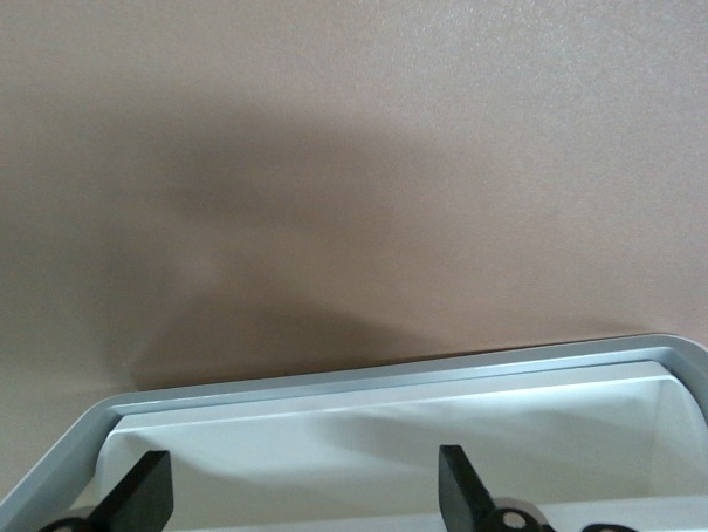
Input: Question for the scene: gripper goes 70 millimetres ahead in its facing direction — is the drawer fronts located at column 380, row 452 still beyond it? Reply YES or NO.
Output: NO
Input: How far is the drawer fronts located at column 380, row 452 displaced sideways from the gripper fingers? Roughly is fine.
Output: Right 30 millimetres
